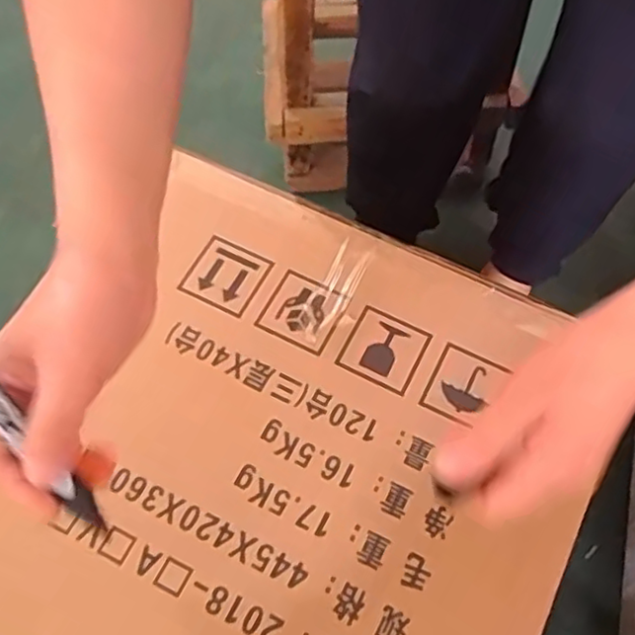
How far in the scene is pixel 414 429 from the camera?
1.426 ft

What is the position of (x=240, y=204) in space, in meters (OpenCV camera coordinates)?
(-0.061, -0.089, 0.522)

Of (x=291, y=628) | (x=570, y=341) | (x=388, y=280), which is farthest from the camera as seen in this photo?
(x=388, y=280)

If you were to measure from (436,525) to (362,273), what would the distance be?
19.3 centimetres

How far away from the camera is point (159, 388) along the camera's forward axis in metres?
0.445

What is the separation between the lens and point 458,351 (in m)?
0.463

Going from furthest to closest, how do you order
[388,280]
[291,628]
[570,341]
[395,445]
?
[388,280] → [395,445] → [291,628] → [570,341]

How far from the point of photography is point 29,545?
408mm

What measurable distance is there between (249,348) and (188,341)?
0.044 meters

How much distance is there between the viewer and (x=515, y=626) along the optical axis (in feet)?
1.248

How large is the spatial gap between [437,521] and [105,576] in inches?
8.41

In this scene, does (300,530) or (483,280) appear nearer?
(300,530)

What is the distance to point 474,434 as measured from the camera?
305 millimetres

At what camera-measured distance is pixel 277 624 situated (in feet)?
1.236

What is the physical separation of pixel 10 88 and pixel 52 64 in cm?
91.7

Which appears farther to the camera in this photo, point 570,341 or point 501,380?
point 501,380

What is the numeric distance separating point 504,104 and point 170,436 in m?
0.701

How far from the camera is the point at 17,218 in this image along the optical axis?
1027 mm

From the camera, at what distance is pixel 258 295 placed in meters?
0.479

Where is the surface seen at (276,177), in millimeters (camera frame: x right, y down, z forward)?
(-66, -225, 1062)

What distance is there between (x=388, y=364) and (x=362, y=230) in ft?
0.381

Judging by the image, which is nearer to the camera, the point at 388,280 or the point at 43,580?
the point at 43,580

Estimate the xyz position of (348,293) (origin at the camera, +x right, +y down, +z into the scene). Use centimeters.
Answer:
(2.3, -1.7, 48.1)
